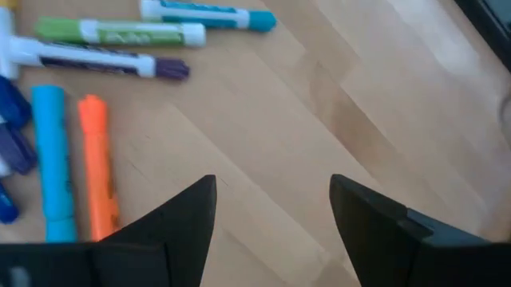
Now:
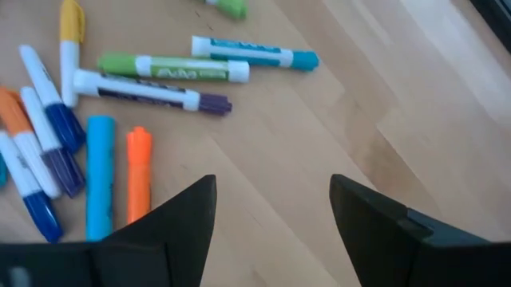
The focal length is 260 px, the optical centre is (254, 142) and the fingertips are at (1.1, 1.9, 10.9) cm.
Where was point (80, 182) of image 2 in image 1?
[30, 157]
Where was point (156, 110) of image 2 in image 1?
[107, 77]
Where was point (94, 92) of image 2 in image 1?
[36, 61]
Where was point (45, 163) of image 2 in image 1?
out of view
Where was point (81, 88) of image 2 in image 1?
[21, 57]
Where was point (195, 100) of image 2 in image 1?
[150, 65]
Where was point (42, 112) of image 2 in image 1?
out of view
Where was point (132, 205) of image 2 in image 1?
[91, 174]
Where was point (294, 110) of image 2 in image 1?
[255, 72]
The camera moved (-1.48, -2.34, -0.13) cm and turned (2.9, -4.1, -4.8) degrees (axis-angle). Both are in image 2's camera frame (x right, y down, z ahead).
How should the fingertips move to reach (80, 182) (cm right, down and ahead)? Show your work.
Match in image 1: (30, 157)
Lens distortion: small
Without the rotation = (30, 157) rotated by (-2.9, 4.1, 4.8) degrees = (59, 152)
Shift in y = 152 - 182 = -30 px
Pixels from centre = 152 - 142 = 10 px
Depth = (focal length · move down - pixels from centre · move ahead) / shift = (260 · (-2.34) - 10 · (-0.13)) / (-30) = (-608.4 - (-1.3)) / (-30) = -607.1 / (-30) = 20.2 cm
Right of the camera ≈ -13.7 cm
Down from the camera ≈ 3.2 cm
Offset = (right, down, depth) - fingertips = (-13.7, 3.2, 20.2) - (1.1, 1.9, 10.9) = (-14.8, 1.3, 9.3) cm
Would the fingertips close on that exact spot? no
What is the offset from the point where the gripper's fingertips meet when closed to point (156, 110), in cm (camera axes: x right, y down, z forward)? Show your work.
Match in image 1: (107, 77)
Lens distortion: small
Without the rotation = (107, 77) rotated by (-2.9, 4.1, 4.8) degrees = (137, 82)
Shift in y = 82 - 110 = -28 px
Pixels from centre = 82 - 142 = -60 px
Depth = (focal length · move down - pixels from centre · move ahead) / shift = (260 · (-2.34) - (-60) · (-0.13)) / (-28) = (-608.4 - 7.8) / (-28) = -616.2 / (-28) = 22.0 cm
Right of the camera = (x - centre x) · depth / focal length = (156 - 254) · 22.0 / 260 = -8.3 cm
Down from the camera = (y - centre y) · depth / focal length = (110 - 142) · 22.0 / 260 = -2.7 cm
Offset = (right, down, depth) - fingertips = (-8.3, -2.7, 22.0) - (1.1, 1.9, 10.9) = (-9.4, -4.6, 11.1) cm
Would the fingertips close on that exact spot? no
